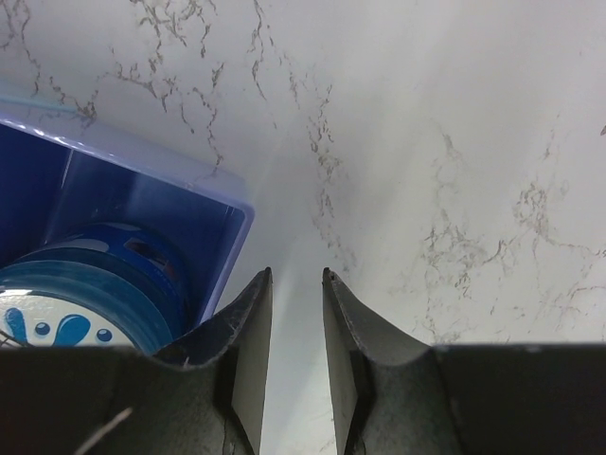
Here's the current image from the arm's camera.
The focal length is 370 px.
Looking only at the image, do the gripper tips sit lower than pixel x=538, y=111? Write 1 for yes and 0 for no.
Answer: 1.
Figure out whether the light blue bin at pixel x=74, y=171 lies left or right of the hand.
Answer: Left.
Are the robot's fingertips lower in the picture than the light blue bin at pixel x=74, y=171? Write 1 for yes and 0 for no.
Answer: 1.
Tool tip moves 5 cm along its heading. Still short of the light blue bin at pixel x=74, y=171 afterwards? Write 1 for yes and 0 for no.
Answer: 0
